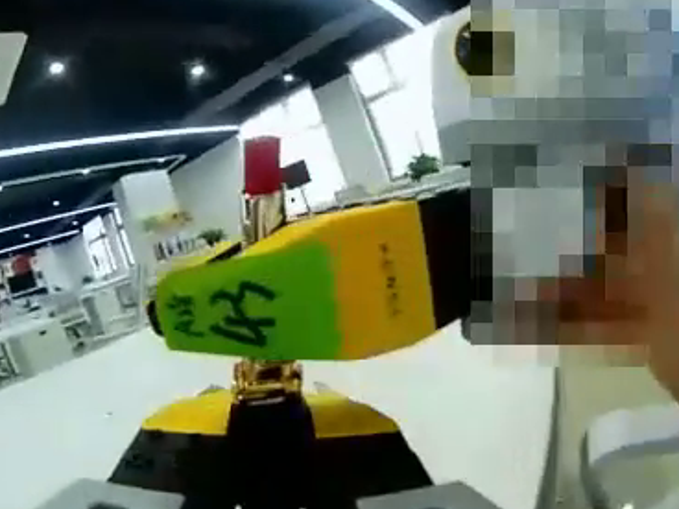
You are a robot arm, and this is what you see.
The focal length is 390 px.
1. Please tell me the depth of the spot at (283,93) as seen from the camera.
5.252 m
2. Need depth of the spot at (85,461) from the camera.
0.376 m
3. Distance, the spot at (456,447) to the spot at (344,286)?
0.290 m
